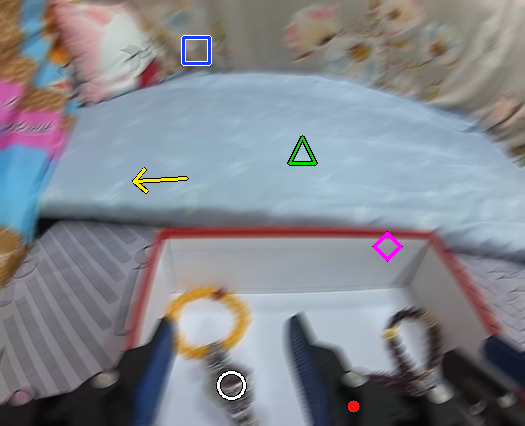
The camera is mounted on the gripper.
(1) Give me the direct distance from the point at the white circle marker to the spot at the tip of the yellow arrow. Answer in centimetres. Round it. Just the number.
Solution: 24
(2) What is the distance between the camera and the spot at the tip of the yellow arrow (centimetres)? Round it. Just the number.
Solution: 31
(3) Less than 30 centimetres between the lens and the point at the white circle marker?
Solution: Yes
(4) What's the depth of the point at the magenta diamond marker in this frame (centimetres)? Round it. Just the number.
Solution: 23
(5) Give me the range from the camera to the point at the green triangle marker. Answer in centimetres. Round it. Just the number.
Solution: 43
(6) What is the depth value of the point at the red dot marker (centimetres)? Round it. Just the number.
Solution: 6
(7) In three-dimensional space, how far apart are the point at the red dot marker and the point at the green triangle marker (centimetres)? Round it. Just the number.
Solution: 39
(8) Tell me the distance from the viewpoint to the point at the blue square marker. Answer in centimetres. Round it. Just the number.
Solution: 89
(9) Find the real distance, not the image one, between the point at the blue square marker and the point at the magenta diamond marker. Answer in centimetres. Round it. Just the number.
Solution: 94
